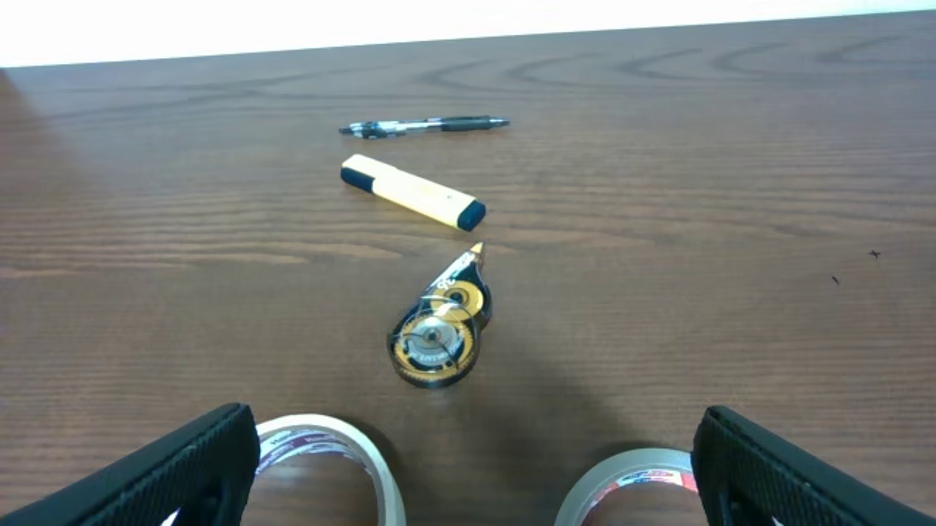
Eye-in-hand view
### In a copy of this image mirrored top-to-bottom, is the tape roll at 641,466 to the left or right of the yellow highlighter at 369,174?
Right.

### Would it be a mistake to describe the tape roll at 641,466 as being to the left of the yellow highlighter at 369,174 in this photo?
Yes.

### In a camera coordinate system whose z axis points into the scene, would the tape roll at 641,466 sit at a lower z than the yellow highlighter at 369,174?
Yes.

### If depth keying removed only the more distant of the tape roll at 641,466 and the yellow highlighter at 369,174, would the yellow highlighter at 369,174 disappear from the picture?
Yes.

